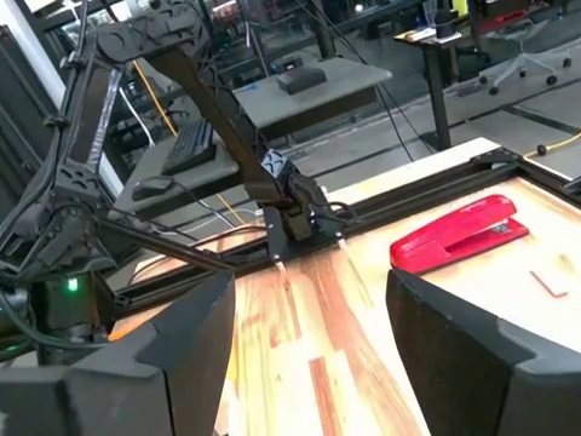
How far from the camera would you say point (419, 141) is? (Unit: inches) 114.7 in
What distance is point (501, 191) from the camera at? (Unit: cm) 61.9 cm
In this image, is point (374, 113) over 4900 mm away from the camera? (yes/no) no
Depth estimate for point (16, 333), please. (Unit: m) 0.295 m
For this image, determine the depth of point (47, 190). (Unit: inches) 12.6 in
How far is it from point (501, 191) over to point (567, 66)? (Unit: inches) 132.4 in
